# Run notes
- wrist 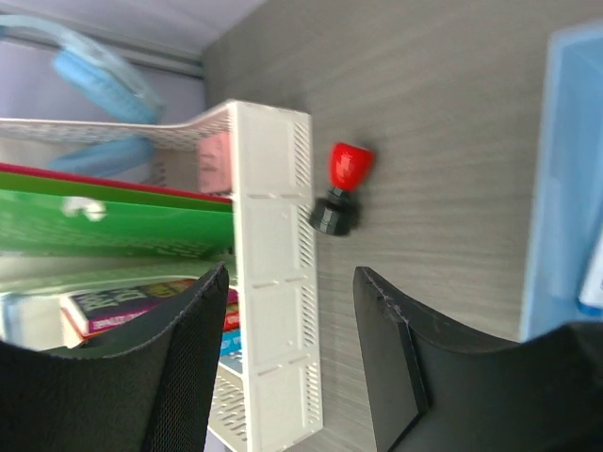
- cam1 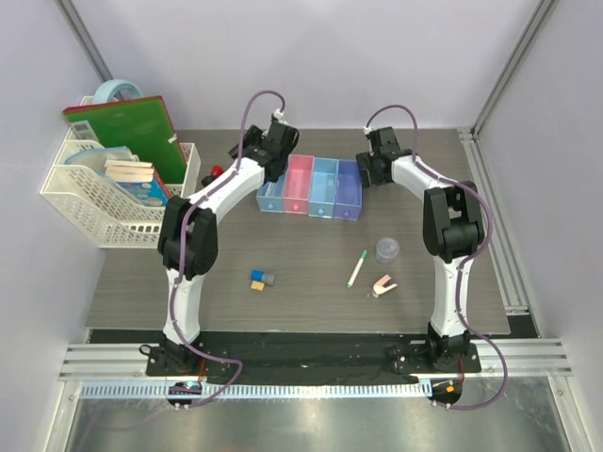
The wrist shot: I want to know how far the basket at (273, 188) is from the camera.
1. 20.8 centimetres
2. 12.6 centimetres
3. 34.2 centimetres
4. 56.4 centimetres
3

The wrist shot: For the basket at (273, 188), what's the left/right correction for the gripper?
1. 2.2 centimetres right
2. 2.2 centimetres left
2

